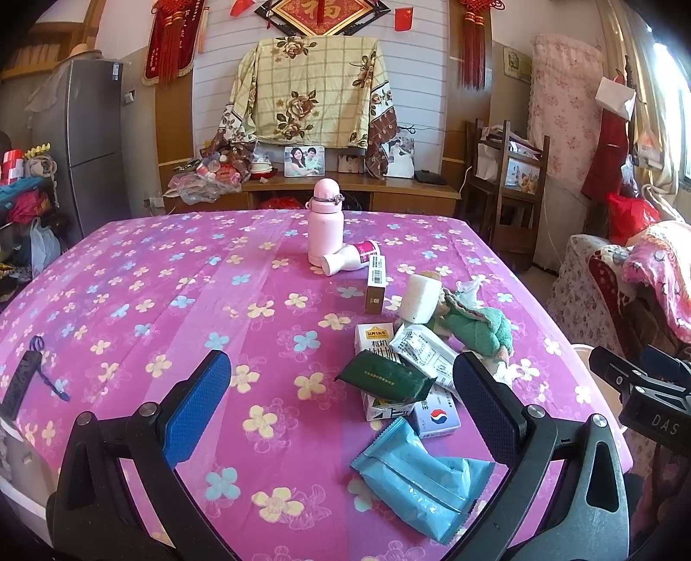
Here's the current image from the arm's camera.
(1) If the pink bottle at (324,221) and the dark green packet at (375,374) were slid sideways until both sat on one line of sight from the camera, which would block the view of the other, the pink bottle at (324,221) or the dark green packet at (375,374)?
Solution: The dark green packet
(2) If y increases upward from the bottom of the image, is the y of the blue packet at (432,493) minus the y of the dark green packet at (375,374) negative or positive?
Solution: Negative
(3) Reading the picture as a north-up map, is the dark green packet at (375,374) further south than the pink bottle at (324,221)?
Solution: Yes
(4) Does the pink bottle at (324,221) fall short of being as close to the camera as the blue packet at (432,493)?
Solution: Yes
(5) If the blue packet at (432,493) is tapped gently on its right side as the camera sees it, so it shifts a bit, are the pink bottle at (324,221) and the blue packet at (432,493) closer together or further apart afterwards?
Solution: Closer together
